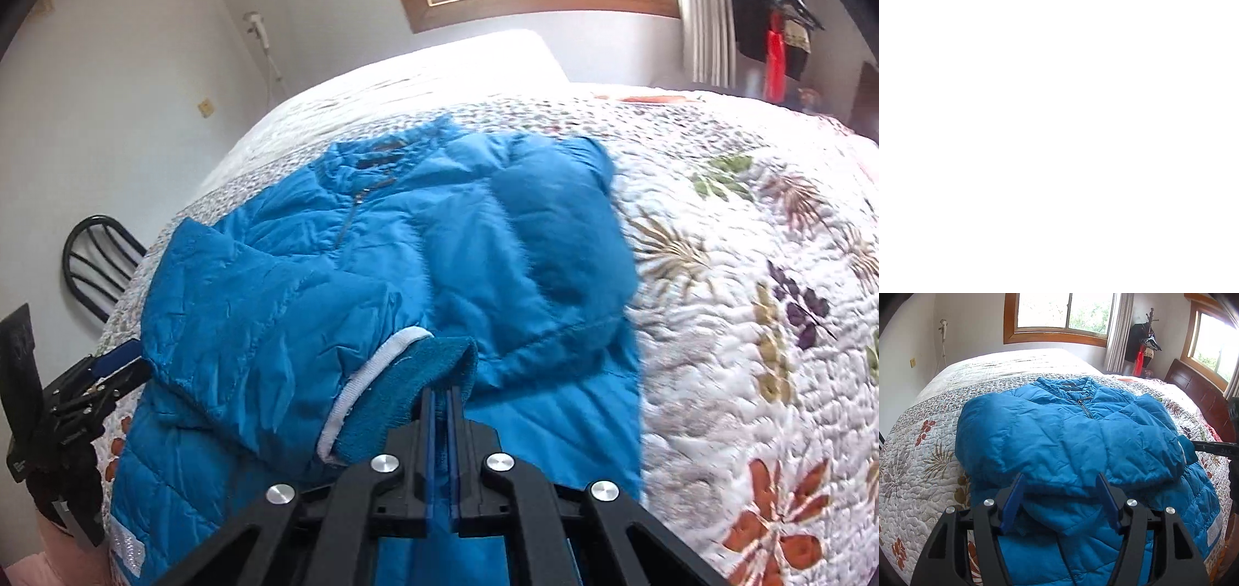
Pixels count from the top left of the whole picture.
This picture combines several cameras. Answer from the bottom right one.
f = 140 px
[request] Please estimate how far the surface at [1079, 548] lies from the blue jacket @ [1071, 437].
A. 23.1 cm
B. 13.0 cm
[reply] B.
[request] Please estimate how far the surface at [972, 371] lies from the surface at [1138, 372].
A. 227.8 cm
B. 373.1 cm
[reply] A.
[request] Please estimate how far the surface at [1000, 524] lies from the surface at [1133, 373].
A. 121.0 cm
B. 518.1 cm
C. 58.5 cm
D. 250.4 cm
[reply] D.
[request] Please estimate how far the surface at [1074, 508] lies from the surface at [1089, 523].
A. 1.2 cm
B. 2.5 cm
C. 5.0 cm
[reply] B.
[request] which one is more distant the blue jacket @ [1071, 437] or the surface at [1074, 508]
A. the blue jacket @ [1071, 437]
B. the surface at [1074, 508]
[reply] A.
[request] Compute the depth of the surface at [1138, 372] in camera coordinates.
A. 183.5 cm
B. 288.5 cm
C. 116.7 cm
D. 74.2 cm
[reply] A.
